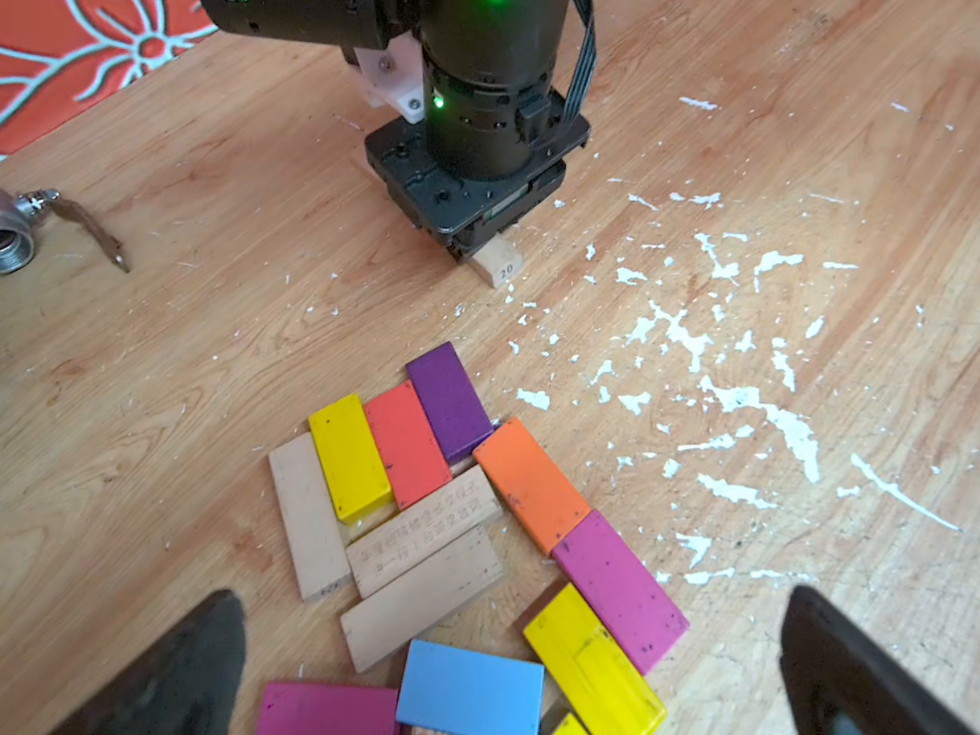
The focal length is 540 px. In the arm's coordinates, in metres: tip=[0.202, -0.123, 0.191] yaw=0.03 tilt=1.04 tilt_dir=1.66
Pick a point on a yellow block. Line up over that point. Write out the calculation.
Yellow block: at (617, 704)
Where the gripper would land: (553, 653)
Error right in the image: about 0.025 m
Error up in the image: about -0.017 m
Image right, in the arm's axes = (cos(yaw), sin(yaw)) = (cos(0.03), sin(0.03)) = (1.000, 0.030)
Image up, in the arm's axes = (-sin(yaw), cos(yaw)) = (-0.030, 1.000)
Move = error right * image right + error up * image up = 0.025 * (1.000, 0.030) + (-0.017) * (-0.030, 1.000) = (0.026, -0.016) m
Target = tip + move = (0.202, -0.123) + (0.026, -0.016) = (0.228, -0.139) m
Length of the move = sqrt(0.026^2 + (-0.016)^2) = 0.031 m
Lined up already (within 0.02 m)? 0.031 >= 0.02, so no
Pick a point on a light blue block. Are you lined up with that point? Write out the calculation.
Light blue block: at (472, 695)
Where the gripper would land: (553, 653)
Error right in the image: about -0.035 m
Error up in the image: about -0.014 m
Image right, in the arm's axes = (cos(yaw), sin(yaw)) = (cos(0.03), sin(0.03)) = (1.000, 0.030)
Image up, in the arm's axes = (-sin(yaw), cos(yaw)) = (-0.030, 1.000)
Move = error right * image right + error up * image up = -0.035 * (1.000, 0.030) + (-0.014) * (-0.030, 1.000) = (-0.035, -0.015) m
Target = tip + move = (0.202, -0.123) + (-0.035, -0.015) = (0.167, -0.138) m
Length of the move = sqrt((-0.035)^2 + (-0.015)^2) = 0.038 m
Lined up (within 0.02 m)? 0.038 >= 0.02, so no
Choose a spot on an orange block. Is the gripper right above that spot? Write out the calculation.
Orange block: at (547, 503)
Where the gripper would land: (553, 653)
Error right in the image: about 0.000 m
Error up in the image: about 0.060 m
Image right, in the arm's axes = (cos(yaw), sin(yaw)) = (cos(0.03), sin(0.03)) = (1.000, 0.030)
Image up, in the arm's axes = (-sin(yaw), cos(yaw)) = (-0.030, 1.000)
Move = error right * image right + error up * image up = 0.000 * (1.000, 0.030) + 0.060 * (-0.030, 1.000) = (-0.002, 0.060) m
Target = tip + move = (0.202, -0.123) + (-0.002, 0.060) = (0.200, -0.063) m
Length of the move = sqrt((-0.002)^2 + 0.060^2) = 0.060 m
Lined up (within 0.02 m)? 0.060 >= 0.02, so no
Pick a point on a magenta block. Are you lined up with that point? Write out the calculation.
Magenta block: at (327, 728)
Where the gripper would land: (553, 653)
Error right in the image: about -0.098 m
Error up in the image: about -0.025 m
Image right, in the arm's axes = (cos(yaw), sin(yaw)) = (cos(0.03), sin(0.03)) = (1.000, 0.030)
Image up, in the arm's axes = (-sin(yaw), cos(yaw)) = (-0.030, 1.000)
Move = error right * image right + error up * image up = -0.098 * (1.000, 0.030) + (-0.025) * (-0.030, 1.000) = (-0.097, -0.028) m
Target = tip + move = (0.202, -0.123) + (-0.097, -0.028) = (0.105, -0.151) m
Length of the move = sqrt((-0.097)^2 + (-0.028)^2) = 0.101 m
Lined up (within 0.02 m)? 0.101 >= 0.02, so no
